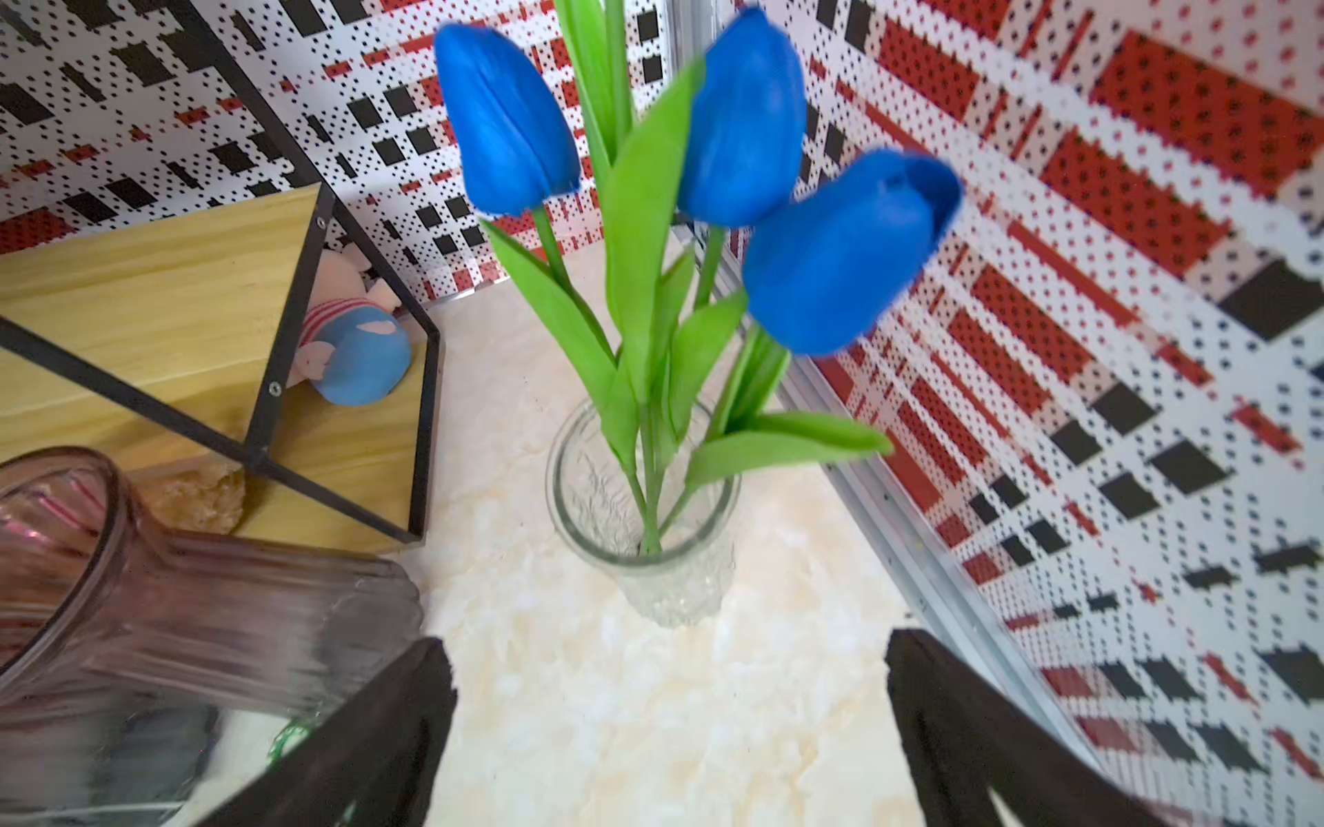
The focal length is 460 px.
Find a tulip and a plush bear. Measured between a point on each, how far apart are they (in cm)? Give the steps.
Tulip: at (838, 251), depth ≈ 9.1 cm
Plush bear: at (352, 357), depth ≈ 39.2 cm
Difference in the image plane ≈ 30.1 cm
Depth difference = 39.2 − 9.1 = 30.1 cm
Total distance = √(difference in the image plane² + depth difference²) = √(30.1² + 30.1²) = 42.6 cm
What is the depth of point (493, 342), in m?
0.482
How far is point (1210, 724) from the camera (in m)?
0.232
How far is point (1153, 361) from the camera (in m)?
0.197
